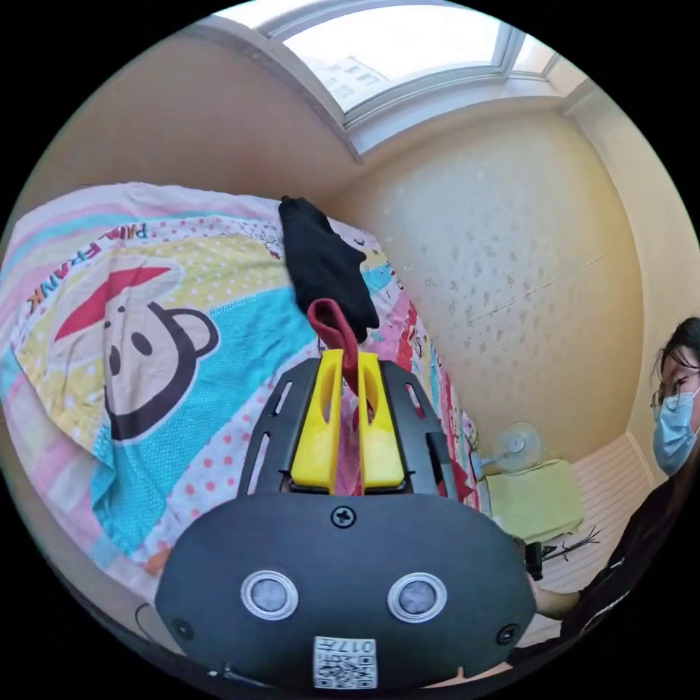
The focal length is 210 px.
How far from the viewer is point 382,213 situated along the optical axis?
53.39 inches

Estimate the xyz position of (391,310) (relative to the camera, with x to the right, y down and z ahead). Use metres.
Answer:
(0.197, -0.240, 1.037)

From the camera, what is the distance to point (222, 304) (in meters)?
0.272

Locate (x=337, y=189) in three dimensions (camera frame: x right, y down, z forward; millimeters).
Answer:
(-128, -1354, 1336)

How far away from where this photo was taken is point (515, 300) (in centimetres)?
132.6

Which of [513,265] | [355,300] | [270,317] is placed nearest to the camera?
[270,317]

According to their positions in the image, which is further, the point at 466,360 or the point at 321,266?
the point at 466,360

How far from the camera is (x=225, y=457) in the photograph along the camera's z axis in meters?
0.189

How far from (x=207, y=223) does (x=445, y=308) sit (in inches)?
64.82

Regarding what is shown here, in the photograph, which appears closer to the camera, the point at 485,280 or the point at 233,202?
the point at 233,202

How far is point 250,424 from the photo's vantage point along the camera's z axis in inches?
9.17

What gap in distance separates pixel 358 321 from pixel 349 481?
1.209 ft

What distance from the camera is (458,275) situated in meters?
1.406

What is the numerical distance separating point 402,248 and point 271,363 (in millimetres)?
1512

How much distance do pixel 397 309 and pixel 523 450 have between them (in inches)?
61.57

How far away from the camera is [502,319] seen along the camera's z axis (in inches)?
56.16

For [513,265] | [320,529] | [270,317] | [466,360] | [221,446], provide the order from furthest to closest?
1. [466,360]
2. [513,265]
3. [270,317]
4. [221,446]
5. [320,529]

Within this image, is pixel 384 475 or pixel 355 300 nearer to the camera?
pixel 384 475

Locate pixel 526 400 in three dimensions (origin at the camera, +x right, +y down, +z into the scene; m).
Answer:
(1.788, 0.444, 1.632)

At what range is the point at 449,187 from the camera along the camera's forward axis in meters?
1.109

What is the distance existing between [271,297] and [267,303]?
0.023 meters

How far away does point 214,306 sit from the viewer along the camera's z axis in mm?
258

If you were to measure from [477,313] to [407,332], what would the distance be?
0.843m
